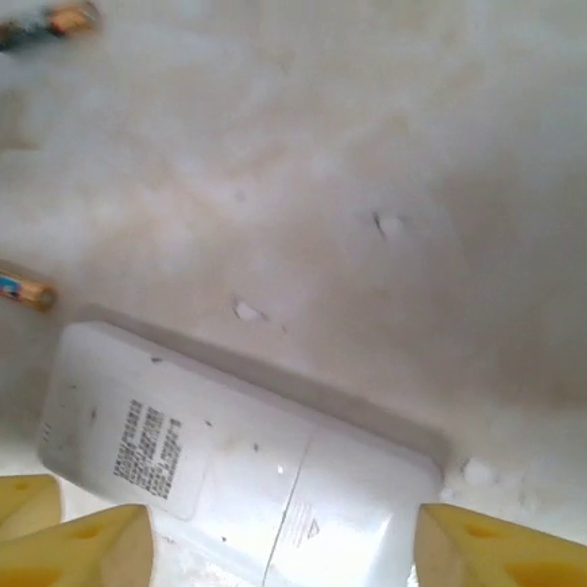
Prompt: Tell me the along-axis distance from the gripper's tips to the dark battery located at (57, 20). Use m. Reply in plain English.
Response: The approach depth from the fingertips to the dark battery located at (57, 20) is about 0.142 m.

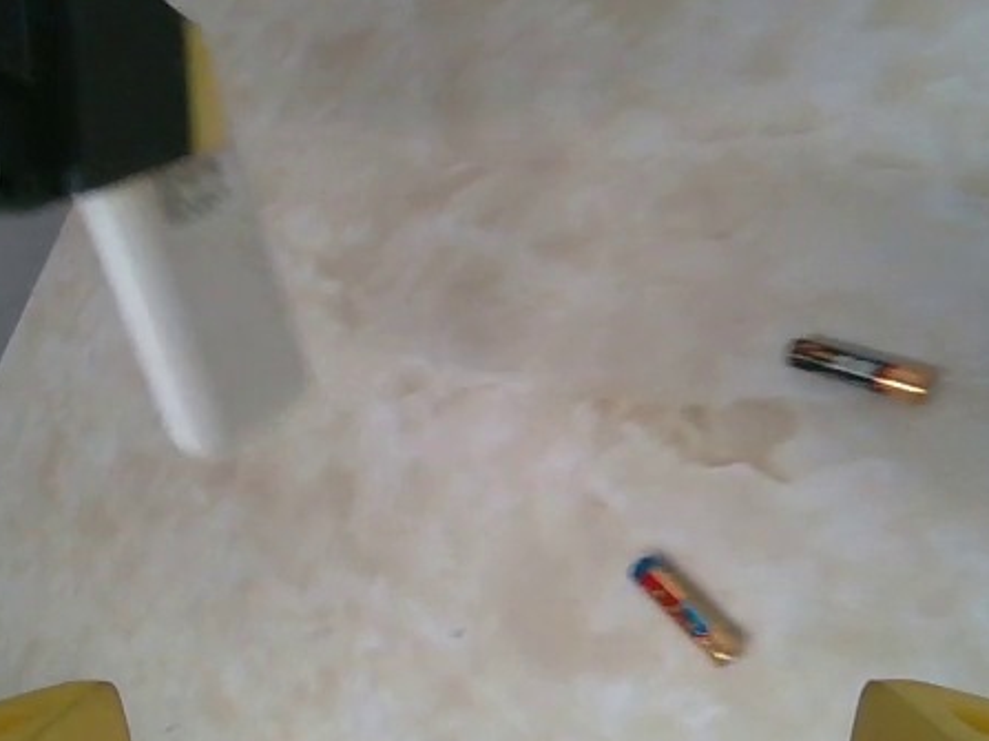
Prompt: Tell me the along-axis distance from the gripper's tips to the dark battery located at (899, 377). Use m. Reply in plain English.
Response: The approach depth from the fingertips to the dark battery located at (899, 377) is about 0.169 m.

